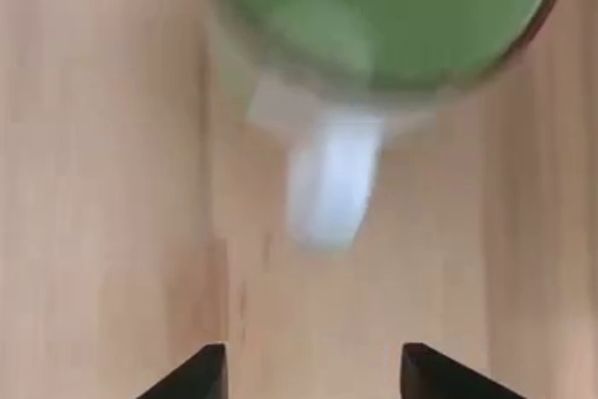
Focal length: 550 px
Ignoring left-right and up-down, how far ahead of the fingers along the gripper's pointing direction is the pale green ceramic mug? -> 0.038 m from the fingertips.
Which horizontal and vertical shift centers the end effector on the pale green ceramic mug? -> Just 0.008 m to the right and 0.061 m up.
